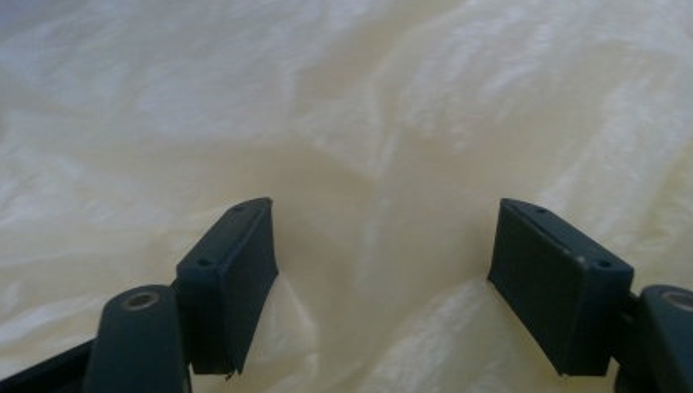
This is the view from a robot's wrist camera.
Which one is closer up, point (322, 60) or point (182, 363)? point (182, 363)
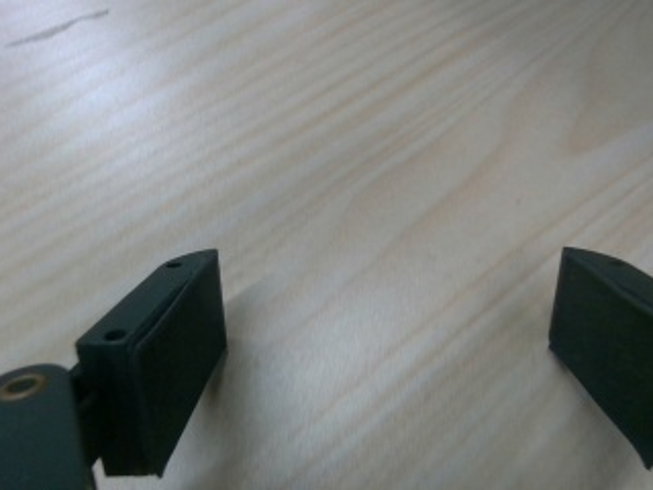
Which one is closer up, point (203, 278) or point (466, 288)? point (203, 278)
